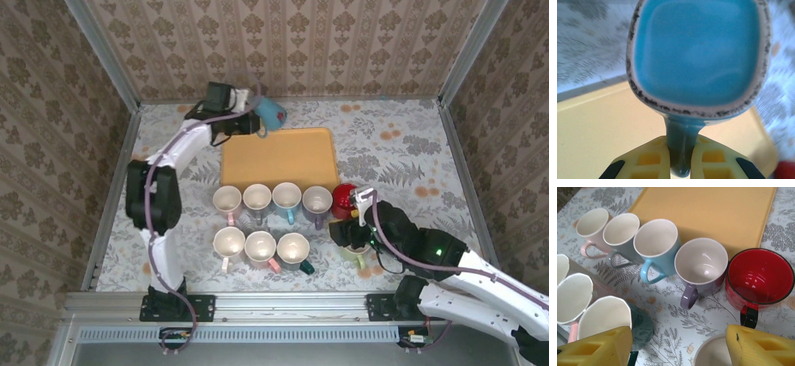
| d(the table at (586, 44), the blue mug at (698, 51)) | 22.9 centimeters |
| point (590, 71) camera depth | 21.7 centimeters |
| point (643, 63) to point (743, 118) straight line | 30.3 centimeters |
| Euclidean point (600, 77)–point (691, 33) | 20.2 centimeters |
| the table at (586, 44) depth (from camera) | 22.4 centimeters |
